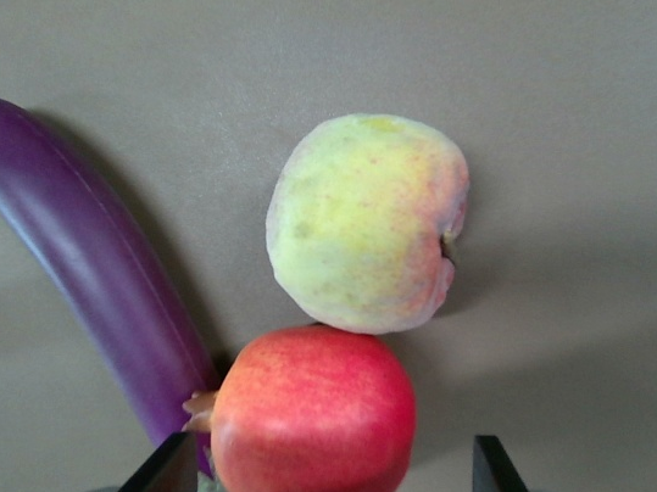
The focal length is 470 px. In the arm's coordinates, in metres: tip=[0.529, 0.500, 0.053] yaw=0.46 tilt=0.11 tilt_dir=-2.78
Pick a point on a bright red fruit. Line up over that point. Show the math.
Bright red fruit: pixel (313, 418)
Spot straight below the gripper: (338, 446)
Offset right in the image ~ -0.005 m
Offset up in the image ~ 0.016 m
Image right, in the arm's axes = (cos(yaw), sin(yaw)) = (cos(0.46), sin(0.46)) = (0.896, 0.444)
Image up, in the arm's axes = (-sin(yaw), cos(yaw)) = (-0.444, 0.896)
Move = offset right * image right + offset up * image up = -0.005 * (0.896, 0.444) + 0.016 * (-0.444, 0.896) = (-0.012, 0.012) m
Goal = tip + move = (0.529, 0.500) + (-0.012, 0.012) = (0.517, 0.512) m
Distance to move = sqrt((-0.012)**2 + 0.012**2) = 0.017 m
Already lined up (within 0.02 m)? 0.017 < 0.02, so yes
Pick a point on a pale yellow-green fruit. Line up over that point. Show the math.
Pale yellow-green fruit: pixel (365, 217)
Spot straight below the gripper: (338, 446)
Offset right in the image ~ 0.013 m
Offset up in the image ~ 0.078 m
Image right, in the arm's axes = (cos(yaw), sin(yaw)) = (cos(0.46), sin(0.46)) = (0.896, 0.444)
Image up, in the arm's axes = (-sin(yaw), cos(yaw)) = (-0.444, 0.896)
Move = offset right * image right + offset up * image up = 0.013 * (0.896, 0.444) + 0.078 * (-0.444, 0.896) = (-0.023, 0.076) m
Goal = tip + move = (0.529, 0.500) + (-0.023, 0.076) = (0.506, 0.576) m
Distance to move = sqrt((-0.023)**2 + 0.076**2) = 0.079 m
Already lined up (within 0.02 m)? 0.079 >= 0.02, so no
